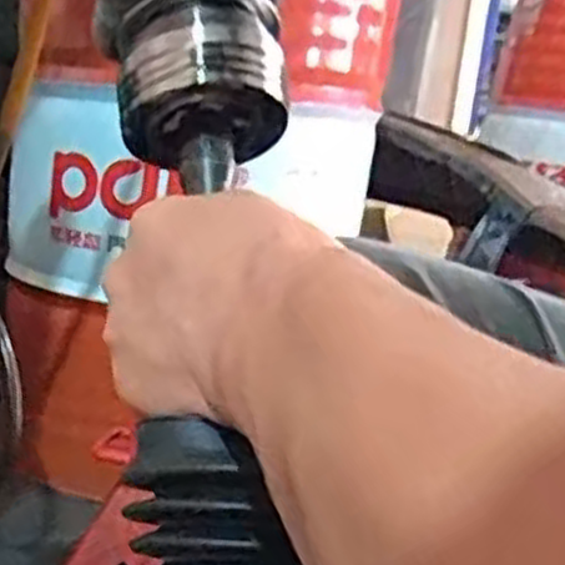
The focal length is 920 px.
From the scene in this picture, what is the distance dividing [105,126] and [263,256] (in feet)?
3.854

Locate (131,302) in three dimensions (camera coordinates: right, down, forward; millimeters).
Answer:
(-58, 7, 349)

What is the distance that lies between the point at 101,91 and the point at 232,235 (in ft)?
3.120

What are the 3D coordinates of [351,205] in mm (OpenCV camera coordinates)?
(101, -117, 1529)

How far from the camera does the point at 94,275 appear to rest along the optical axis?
1272 mm

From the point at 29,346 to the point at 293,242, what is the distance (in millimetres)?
1134

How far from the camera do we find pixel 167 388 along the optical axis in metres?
0.327

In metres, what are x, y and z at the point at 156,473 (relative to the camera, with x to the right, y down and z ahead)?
(-0.043, 0.066, 0.312)

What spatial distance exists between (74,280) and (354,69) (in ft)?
1.696

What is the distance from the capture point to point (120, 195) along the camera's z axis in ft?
4.093

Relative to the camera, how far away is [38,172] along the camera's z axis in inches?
56.46

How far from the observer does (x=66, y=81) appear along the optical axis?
127.3 cm

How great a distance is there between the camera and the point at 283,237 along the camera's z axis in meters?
0.319

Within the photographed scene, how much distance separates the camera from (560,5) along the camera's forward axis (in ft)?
7.342

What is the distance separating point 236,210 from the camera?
1.143 feet

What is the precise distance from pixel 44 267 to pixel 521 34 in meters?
1.388

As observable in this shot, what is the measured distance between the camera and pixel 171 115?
1.356 feet

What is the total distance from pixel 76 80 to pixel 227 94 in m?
0.925
